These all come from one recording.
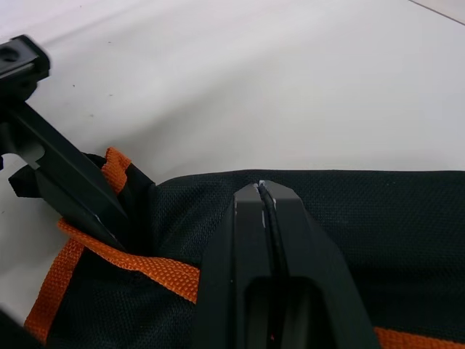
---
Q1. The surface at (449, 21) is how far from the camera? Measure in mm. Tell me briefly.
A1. 176 millimetres, roughly.

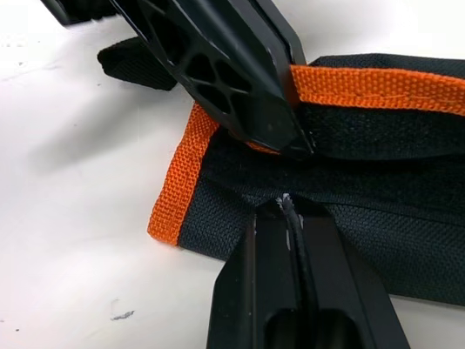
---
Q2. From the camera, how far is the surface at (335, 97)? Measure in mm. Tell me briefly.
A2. 83 millimetres from the camera.

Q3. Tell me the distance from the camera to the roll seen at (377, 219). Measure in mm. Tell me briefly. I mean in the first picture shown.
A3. Approximately 100 millimetres.

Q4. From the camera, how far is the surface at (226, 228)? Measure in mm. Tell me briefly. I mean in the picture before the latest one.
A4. The surface at (226, 228) sits about 71 millimetres away.

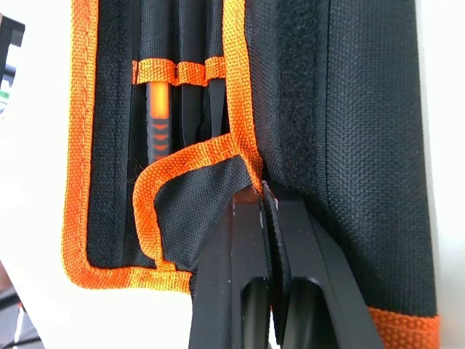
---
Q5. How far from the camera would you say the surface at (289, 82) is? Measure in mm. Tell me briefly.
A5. Estimated at 86 millimetres.

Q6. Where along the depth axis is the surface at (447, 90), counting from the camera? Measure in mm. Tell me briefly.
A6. About 74 millimetres from the camera.

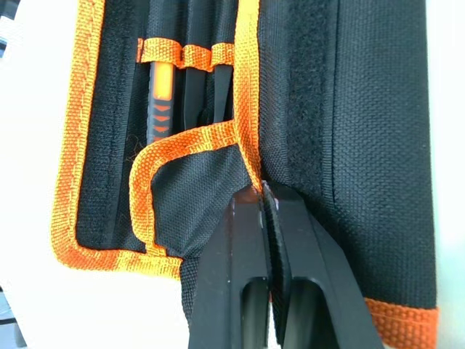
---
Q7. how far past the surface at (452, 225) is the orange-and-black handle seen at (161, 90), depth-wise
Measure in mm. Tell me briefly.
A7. Depth difference is 36 millimetres.

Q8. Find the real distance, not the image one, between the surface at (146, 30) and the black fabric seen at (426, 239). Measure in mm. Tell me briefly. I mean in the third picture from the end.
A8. Somewhere around 92 millimetres.

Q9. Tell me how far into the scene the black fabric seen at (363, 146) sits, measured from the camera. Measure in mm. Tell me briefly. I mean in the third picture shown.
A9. Maybe 73 millimetres.

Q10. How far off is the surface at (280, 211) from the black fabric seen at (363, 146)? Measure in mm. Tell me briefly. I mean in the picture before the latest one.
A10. Roughly 27 millimetres.

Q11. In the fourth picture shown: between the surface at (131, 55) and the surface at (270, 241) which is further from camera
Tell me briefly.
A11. The surface at (131, 55) sits farther back.

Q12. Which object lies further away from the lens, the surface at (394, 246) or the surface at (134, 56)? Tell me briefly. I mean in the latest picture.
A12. The surface at (134, 56) is deeper.

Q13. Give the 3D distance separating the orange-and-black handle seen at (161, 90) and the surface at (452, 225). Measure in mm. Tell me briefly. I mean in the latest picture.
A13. I'd say 101 millimetres.

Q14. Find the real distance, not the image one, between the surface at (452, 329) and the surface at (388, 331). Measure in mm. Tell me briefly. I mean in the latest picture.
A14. Approximately 14 millimetres.

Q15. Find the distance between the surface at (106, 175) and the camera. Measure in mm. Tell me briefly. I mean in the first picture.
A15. About 116 millimetres.

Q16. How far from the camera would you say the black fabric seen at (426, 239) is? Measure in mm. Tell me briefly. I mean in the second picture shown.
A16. It's roughly 86 millimetres from the lens.

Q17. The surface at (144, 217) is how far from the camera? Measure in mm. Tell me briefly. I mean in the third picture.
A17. About 107 millimetres from the camera.

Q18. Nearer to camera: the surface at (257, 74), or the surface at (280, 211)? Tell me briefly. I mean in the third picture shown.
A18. It looks like the surface at (280, 211) is nearer.

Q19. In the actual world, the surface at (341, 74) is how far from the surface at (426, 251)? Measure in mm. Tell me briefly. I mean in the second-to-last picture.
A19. It comes to 50 millimetres.

